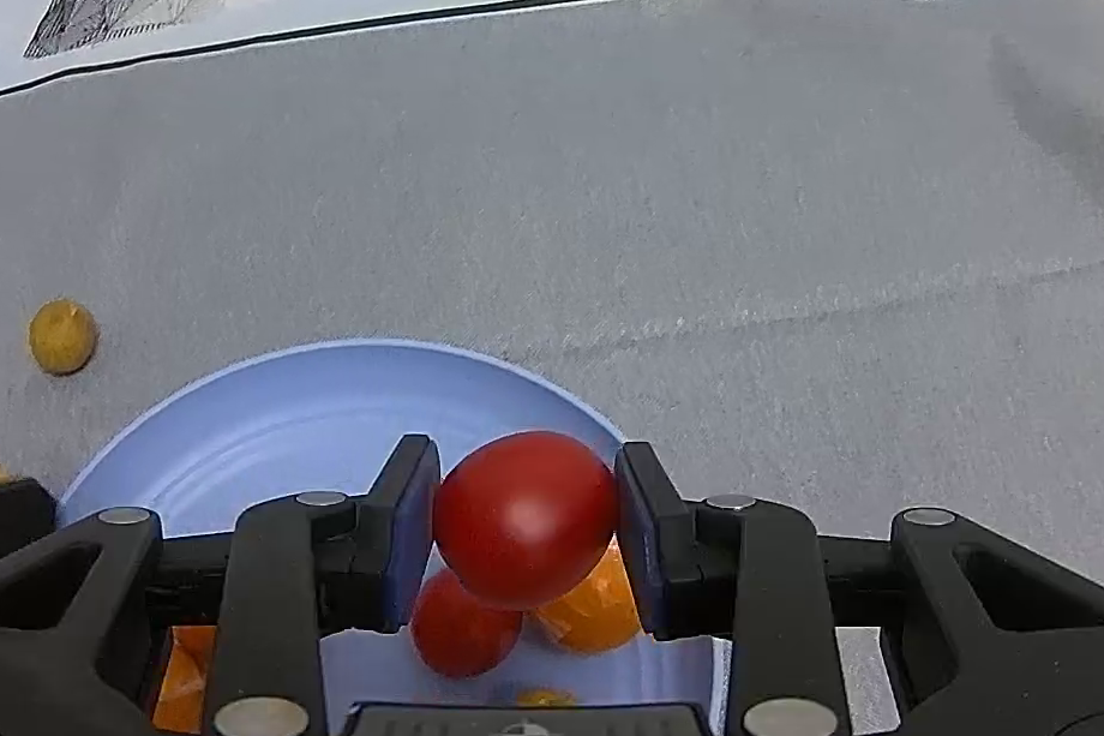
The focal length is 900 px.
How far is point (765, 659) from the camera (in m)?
0.07
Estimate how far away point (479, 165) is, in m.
0.38
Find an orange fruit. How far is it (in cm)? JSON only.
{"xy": [593, 618], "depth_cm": 21.8}
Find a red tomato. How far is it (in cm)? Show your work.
Position in the image: (526, 515)
Endpoints: (455, 572), (601, 460)
Size in pixels = √((601 − 455)² + (572 − 460)²) = 184 px
Actual size ≈ 2.8 cm
Distance = focal length × actual size ÷ size in pixels = 900 × 2.8 ÷ 184 = 13.7 cm
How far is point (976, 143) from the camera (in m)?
0.36
